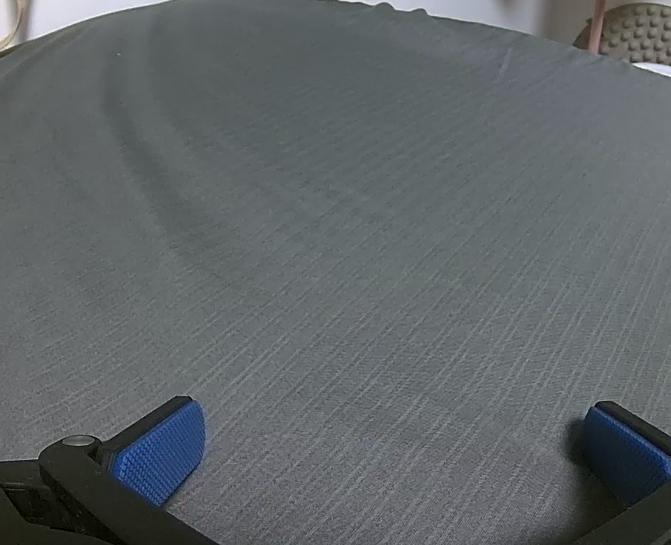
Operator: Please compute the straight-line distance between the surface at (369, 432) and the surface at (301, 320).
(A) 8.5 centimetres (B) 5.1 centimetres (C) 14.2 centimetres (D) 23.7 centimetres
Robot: (B) 5.1 centimetres
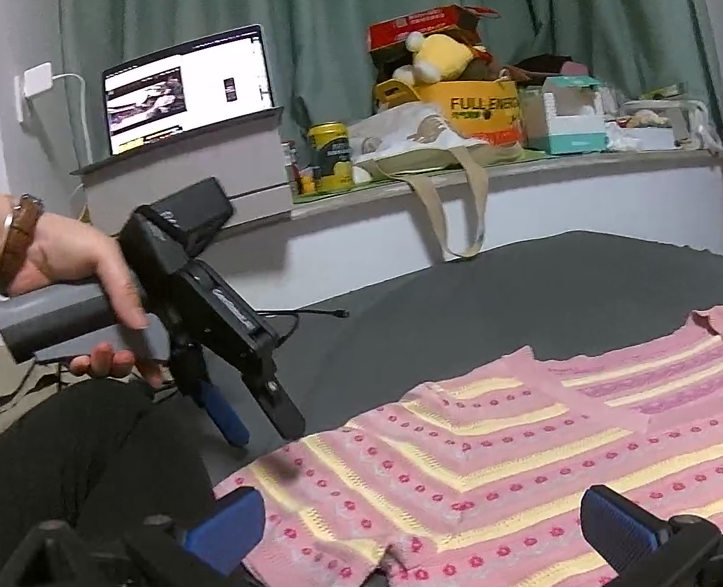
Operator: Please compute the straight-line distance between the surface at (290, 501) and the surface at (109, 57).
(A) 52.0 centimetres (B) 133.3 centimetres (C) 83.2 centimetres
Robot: (B) 133.3 centimetres
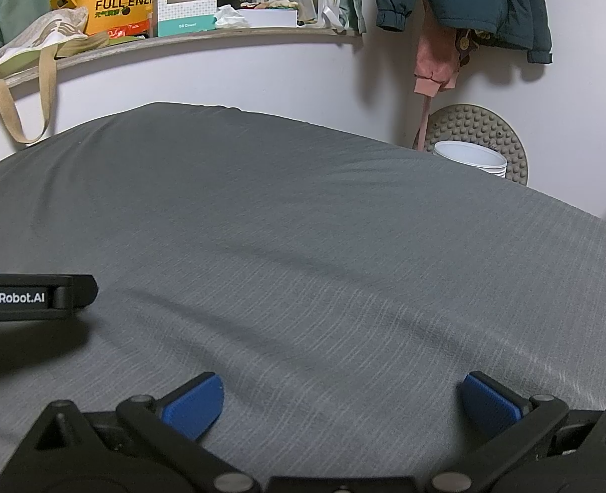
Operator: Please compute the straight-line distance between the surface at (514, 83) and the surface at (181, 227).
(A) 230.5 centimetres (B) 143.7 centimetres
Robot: (B) 143.7 centimetres
